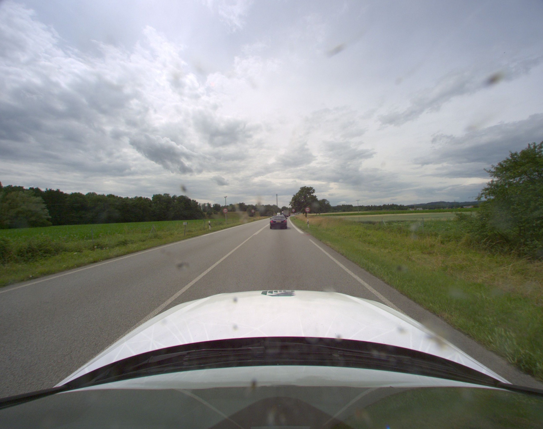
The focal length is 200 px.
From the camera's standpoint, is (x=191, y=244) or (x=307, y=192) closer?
(x=191, y=244)

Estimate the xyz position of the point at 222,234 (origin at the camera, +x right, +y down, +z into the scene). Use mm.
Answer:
(-4327, 1683, 16537)

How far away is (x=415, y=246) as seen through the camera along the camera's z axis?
32.0 feet

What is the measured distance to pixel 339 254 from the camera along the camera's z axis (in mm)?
7521

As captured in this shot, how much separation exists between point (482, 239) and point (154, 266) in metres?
12.3

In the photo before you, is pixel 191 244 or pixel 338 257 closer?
pixel 338 257

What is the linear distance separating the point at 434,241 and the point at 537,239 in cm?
491

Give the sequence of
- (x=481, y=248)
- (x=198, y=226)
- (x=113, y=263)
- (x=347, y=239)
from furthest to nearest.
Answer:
(x=198, y=226) > (x=347, y=239) > (x=481, y=248) > (x=113, y=263)

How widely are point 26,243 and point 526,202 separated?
19627 millimetres

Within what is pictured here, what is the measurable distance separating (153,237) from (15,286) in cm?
1417

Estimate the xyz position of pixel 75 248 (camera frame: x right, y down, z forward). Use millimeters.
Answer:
(-11040, 1921, 11199)

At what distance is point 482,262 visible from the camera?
21.1 feet

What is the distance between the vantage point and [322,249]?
8.43m

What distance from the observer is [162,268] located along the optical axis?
5863 mm

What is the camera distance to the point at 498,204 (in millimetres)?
8025

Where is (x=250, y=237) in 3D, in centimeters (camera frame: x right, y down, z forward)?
(-167, 160, 1388)

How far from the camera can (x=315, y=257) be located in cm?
706

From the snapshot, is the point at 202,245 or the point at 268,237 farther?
the point at 268,237

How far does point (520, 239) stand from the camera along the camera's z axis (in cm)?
728

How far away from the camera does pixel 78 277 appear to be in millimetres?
5199

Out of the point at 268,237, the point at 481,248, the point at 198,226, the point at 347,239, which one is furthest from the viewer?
the point at 198,226

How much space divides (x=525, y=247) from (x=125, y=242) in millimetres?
21085

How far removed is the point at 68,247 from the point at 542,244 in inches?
773
